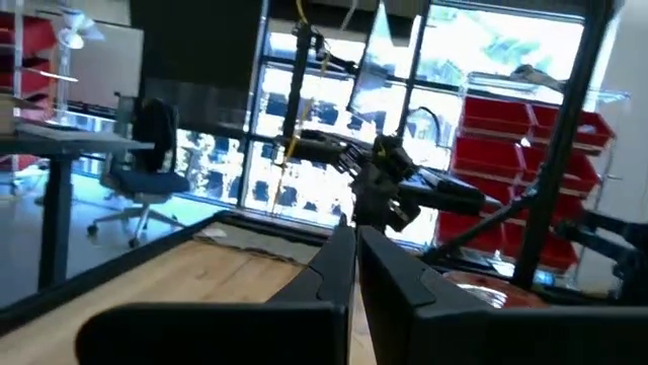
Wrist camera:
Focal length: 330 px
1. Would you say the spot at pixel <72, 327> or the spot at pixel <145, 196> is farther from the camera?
spot at pixel <145, 196>
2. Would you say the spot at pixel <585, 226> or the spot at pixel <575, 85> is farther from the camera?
spot at pixel <585, 226>
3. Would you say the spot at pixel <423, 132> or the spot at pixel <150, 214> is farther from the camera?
spot at pixel <423, 132>
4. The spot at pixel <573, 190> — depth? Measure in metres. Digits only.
2.98
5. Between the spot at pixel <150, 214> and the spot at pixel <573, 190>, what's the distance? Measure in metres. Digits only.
3.87
